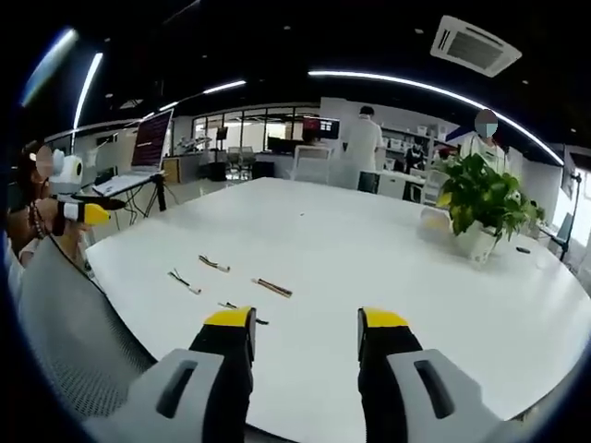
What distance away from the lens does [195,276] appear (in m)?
0.331

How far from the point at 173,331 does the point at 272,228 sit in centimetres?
40.0

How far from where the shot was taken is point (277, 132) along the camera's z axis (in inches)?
215.89

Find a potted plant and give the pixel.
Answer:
(480, 208)

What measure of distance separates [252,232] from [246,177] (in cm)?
461.3

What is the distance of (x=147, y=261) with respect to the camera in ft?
1.116

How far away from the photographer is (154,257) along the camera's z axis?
357mm

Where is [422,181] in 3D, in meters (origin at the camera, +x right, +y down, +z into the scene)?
(1.840, -0.668, 2.542)

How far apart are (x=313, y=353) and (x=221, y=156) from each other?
573.2 cm

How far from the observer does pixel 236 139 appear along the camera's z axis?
5.575m

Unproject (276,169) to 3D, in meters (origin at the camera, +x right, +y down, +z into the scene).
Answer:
(-0.634, -1.359, 4.624)

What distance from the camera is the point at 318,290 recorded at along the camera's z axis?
0.337m

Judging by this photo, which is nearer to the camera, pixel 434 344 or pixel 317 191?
pixel 434 344

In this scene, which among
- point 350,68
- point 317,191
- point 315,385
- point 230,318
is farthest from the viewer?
point 350,68

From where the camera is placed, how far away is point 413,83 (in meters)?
2.788

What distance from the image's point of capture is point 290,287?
339 millimetres

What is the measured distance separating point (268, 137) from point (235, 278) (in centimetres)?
536.4

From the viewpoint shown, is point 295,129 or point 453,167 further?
point 295,129
